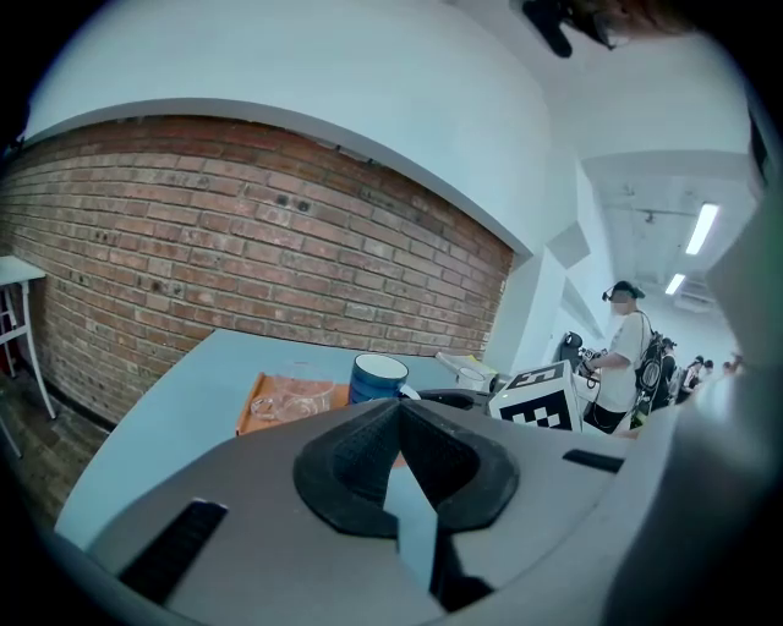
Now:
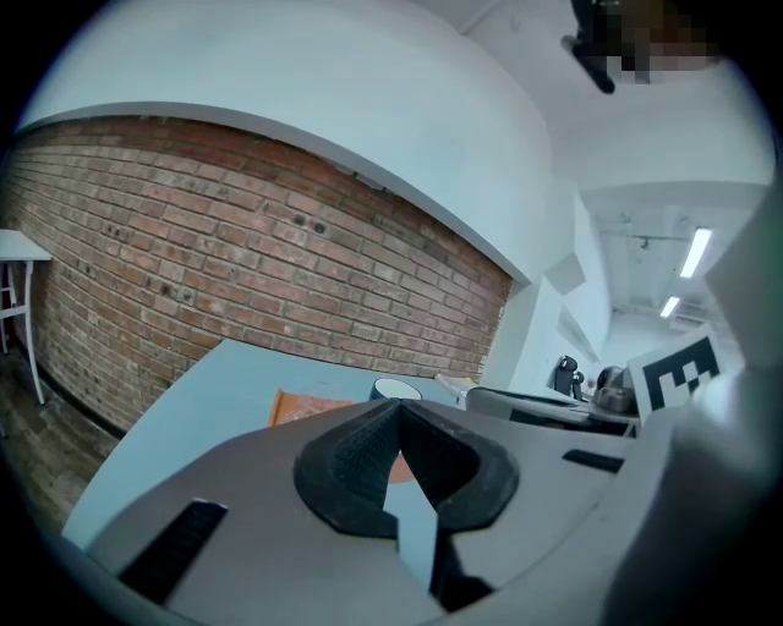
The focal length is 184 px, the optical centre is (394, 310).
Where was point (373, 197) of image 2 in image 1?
[359, 169]
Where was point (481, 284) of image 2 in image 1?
[480, 257]
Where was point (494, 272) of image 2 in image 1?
[494, 243]
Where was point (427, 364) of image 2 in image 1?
[427, 343]
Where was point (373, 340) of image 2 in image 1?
[368, 320]
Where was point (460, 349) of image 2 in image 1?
[461, 325]
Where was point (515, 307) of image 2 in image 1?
[517, 281]
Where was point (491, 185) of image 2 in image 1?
[485, 151]
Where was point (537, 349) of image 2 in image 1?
[541, 324]
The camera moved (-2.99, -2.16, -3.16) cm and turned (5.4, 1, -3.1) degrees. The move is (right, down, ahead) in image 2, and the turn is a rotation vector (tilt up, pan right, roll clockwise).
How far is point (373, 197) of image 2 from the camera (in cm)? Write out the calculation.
Match in image 1: (359, 169)
Lens distortion: too large to triangulate
Estimated depth ≈ 61.3 cm
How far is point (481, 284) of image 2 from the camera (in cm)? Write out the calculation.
Match in image 1: (480, 257)
Lens distortion: small
Without the rotation = (480, 257) rotated by (-5.4, -1, 3.1) degrees = (477, 280)
Shift in x = 477 − 481 = -4 px, too small to triangulate
Estimated depth ≈ 90.3 cm
